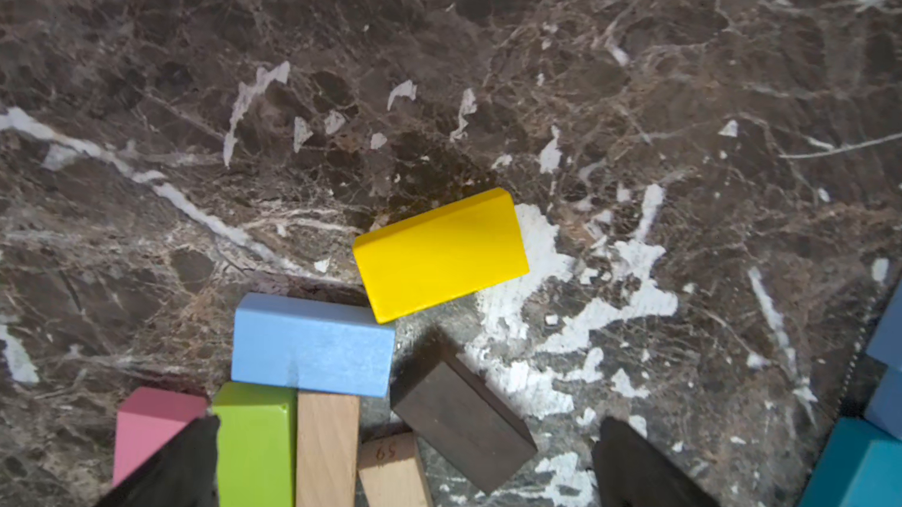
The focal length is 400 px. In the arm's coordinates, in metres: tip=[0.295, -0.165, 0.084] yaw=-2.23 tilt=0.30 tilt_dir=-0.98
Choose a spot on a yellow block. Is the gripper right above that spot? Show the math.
Yellow block: at (453, 251)
Where the gripper would land: (393, 328)
Error right in the picture ≈ 0.022 m
Error up in the picture ≈ 0.029 m
Picture right, in the arm's axes = (cos(yaw), sin(yaw)) = (cos(-2.23), sin(-2.23)) = (-0.612, -0.790)
Picture up, in the arm's axes = (-sin(yaw), cos(yaw)) = (0.790, -0.612)
Move = error right × picture right + error up × picture up = 0.022 × (-0.612, -0.790) + 0.029 × (0.790, -0.612) = (0.009, -0.035) m
New position = tip + move = (0.295, -0.165) + (0.009, -0.035) = (0.304, -0.200) m
Length of the move = √(0.009² + (-0.035)²) = 0.036 m
Lined up (within 0.02 m)? 0.036 ≥ 0.02, so no
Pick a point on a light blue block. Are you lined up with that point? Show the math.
Light blue block: at (307, 344)
Where the gripper would land: (393, 328)
Error right in the picture ≈ -0.033 m
Error up in the picture ≈ -0.005 m
Picture right, in the arm's axes = (cos(yaw), sin(yaw)) = (cos(-2.23), sin(-2.23)) = (-0.612, -0.790)
Picture up, in the arm's axes = (-sin(yaw), cos(yaw)) = (0.790, -0.612)
Move = error right × picture right + error up × picture up = -0.033 × (-0.612, -0.790) + (-0.005) × (0.790, -0.612) = (0.016, 0.029) m
New position = tip + move = (0.295, -0.165) + (0.016, 0.029) = (0.311, -0.136) m
Length of the move = √(0.016² + 0.029²) = 0.033 m
Lined up (within 0.02 m)? 0.033 ≥ 0.02, so no
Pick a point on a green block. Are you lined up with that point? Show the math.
Green block: at (256, 411)
Where the gripper would land: (393, 328)
Error right in the picture ≈ -0.054 m
Error up in the picture ≈ -0.032 m
Picture right, in the arm's axes = (cos(yaw), sin(yaw)) = (cos(-2.23), sin(-2.23)) = (-0.612, -0.790)
Picture up, in the arm's axes = (-sin(yaw), cos(yaw)) = (0.790, -0.612)
Move = error right × picture right + error up × picture up = -0.054 × (-0.612, -0.790) + (-0.032) × (0.790, -0.612) = (0.008, 0.062) m
New position = tip + move = (0.295, -0.165) + (0.008, 0.062) = (0.303, -0.103) m
Length of the move = √(0.008² + 0.062²) = 0.063 m
Lined up (within 0.02 m)? 0.063 ≥ 0.02, so no
